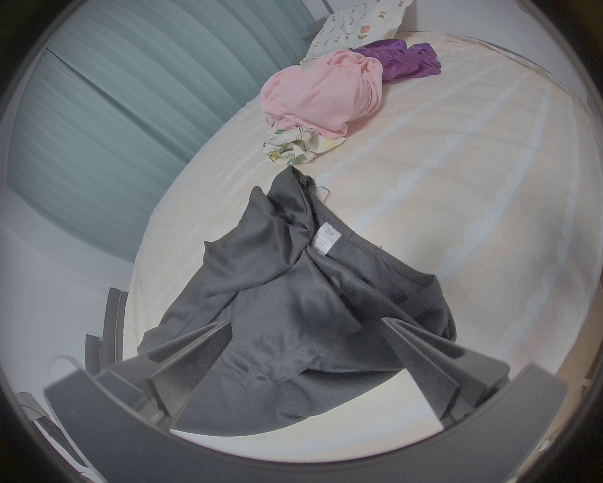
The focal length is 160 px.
Q1. For this image, determine the depth of the spot at (x=386, y=287). Reply in plain English.
A1. It's roughly 0.112 metres from the lens.

Q2. For the spot at (x=231, y=226) and the spot at (x=404, y=164), how much farther from the camera is the first? Reply in plain English.
A2. I'd say 0.112 metres.

Q3. what is distance of the spot at (x=253, y=281) to the camera
Reply in plain English.
A3. Roughly 0.171 metres from the viewpoint.

